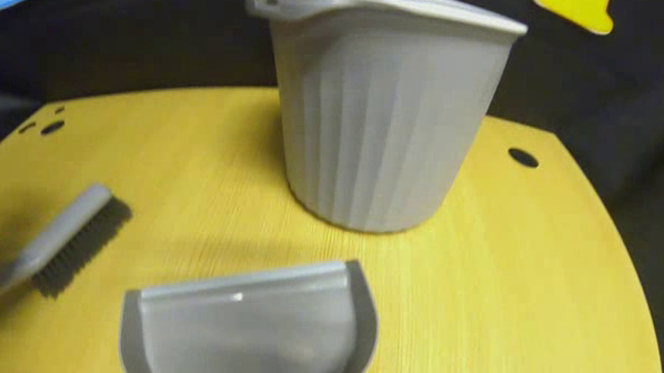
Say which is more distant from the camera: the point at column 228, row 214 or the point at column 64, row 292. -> The point at column 228, row 214
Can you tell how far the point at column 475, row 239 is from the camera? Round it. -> 34 centimeters
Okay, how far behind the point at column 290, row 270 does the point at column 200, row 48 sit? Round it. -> 29 centimeters
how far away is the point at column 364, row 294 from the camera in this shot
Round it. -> 25 centimeters
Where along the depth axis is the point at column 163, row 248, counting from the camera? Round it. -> 30 centimeters
